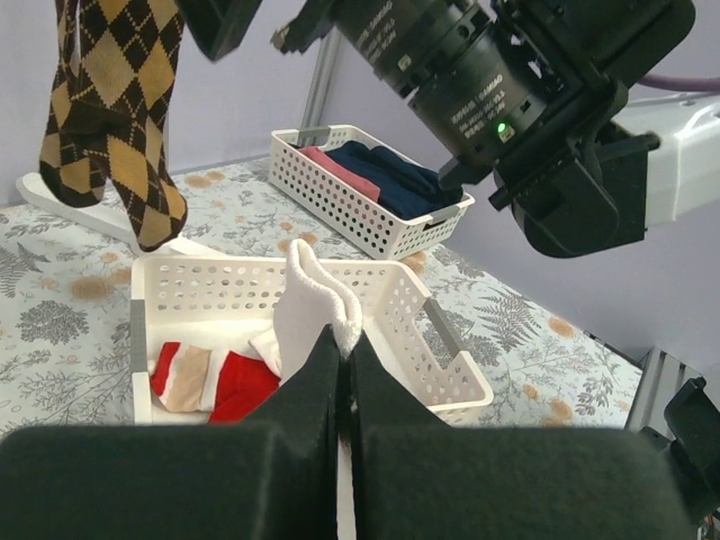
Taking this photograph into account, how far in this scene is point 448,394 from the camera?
1.563 ft

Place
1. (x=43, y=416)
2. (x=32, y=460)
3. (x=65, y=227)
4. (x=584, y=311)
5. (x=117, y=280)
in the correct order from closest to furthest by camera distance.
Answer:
1. (x=32, y=460)
2. (x=43, y=416)
3. (x=117, y=280)
4. (x=65, y=227)
5. (x=584, y=311)

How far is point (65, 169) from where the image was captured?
0.406 metres

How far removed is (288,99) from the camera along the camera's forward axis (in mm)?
912

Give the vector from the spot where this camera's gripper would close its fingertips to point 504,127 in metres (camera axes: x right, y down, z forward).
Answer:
(0.074, -0.089, 0.085)

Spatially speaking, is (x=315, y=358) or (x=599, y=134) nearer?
(x=315, y=358)

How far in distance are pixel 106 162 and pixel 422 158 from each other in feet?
1.988

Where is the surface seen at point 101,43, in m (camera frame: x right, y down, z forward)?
(-0.182, -0.160, 0.337)

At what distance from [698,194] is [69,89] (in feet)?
1.358

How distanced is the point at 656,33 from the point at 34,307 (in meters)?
0.536

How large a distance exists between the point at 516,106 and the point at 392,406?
0.189m

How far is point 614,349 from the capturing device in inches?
29.70

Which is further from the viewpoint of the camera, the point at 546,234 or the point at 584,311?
the point at 584,311

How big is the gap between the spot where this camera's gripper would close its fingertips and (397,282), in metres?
0.424

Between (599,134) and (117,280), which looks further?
(117,280)

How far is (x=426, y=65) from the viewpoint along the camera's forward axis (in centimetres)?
22.7

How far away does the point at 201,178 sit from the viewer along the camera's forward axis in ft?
2.519

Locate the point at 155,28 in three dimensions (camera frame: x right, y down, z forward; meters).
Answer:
(-0.148, -0.174, 0.347)

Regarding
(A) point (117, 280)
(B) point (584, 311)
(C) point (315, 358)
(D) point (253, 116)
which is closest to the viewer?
(C) point (315, 358)

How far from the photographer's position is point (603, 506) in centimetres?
3.1

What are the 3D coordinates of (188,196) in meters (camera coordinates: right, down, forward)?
(-0.253, -0.109, 0.710)

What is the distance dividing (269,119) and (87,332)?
0.561 m

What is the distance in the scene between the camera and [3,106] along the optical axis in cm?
53.8

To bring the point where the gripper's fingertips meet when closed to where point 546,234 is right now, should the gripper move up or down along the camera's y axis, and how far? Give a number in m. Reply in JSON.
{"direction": "up", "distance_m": 0.039}

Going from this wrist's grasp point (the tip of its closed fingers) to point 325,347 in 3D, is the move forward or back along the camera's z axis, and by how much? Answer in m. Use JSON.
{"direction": "back", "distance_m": 0.024}

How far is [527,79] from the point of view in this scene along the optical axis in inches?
9.04

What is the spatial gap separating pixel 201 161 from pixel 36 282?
387 millimetres
